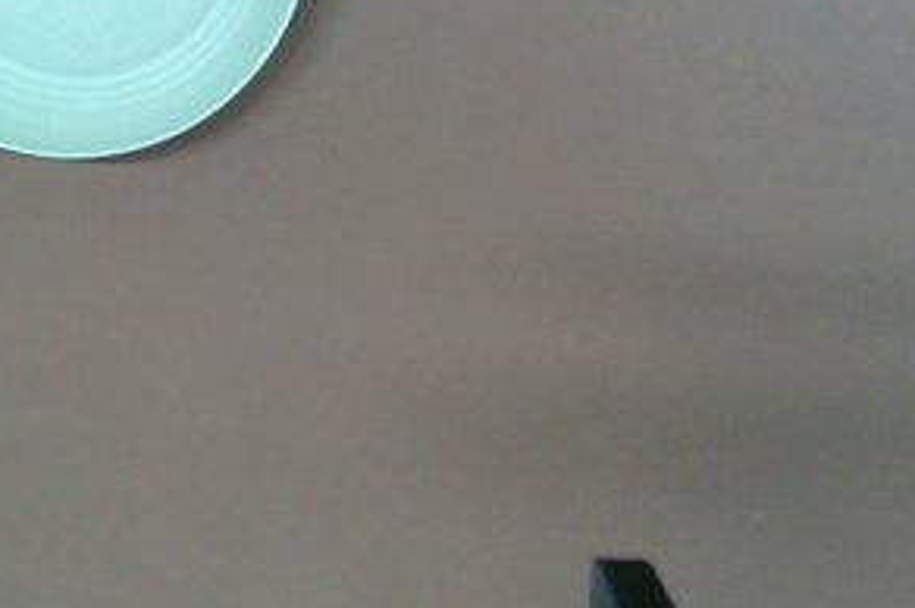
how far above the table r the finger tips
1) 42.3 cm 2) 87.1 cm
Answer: 1) 42.3 cm
